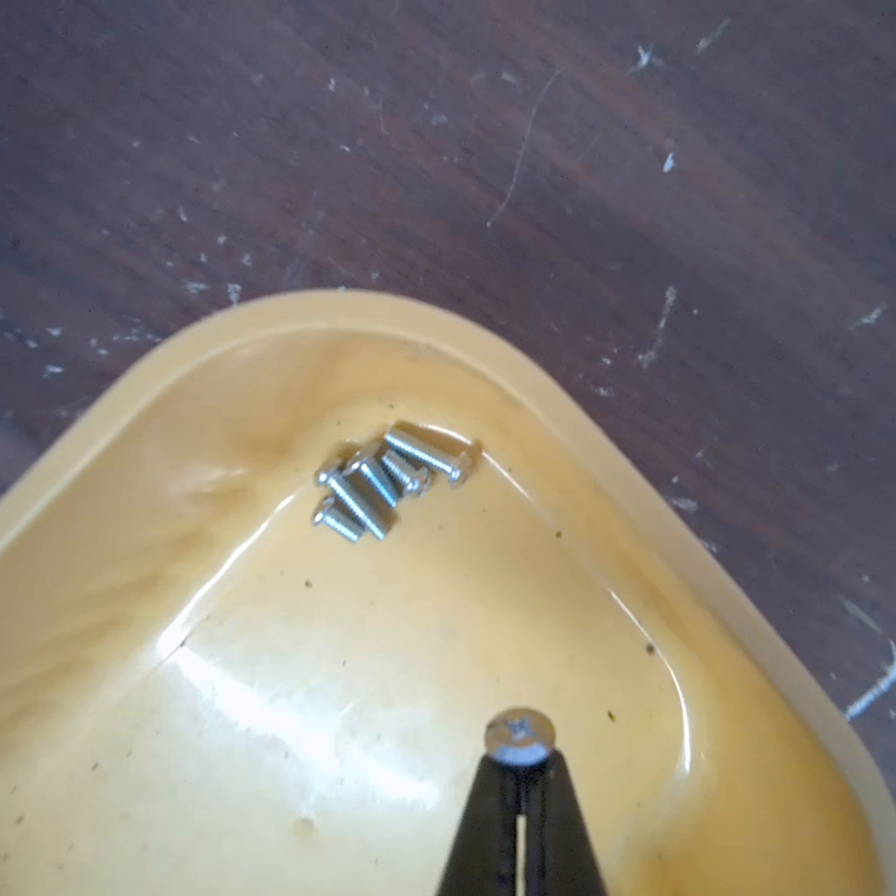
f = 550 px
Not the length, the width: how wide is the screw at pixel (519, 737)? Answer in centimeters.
Approximately 1.2 cm.

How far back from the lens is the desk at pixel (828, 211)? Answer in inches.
Approximately 5.8 in.

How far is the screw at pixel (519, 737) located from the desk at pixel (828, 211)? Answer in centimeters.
Approximately 14.7 cm.

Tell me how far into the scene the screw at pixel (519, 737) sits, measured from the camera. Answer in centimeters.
Approximately 9.3 cm.

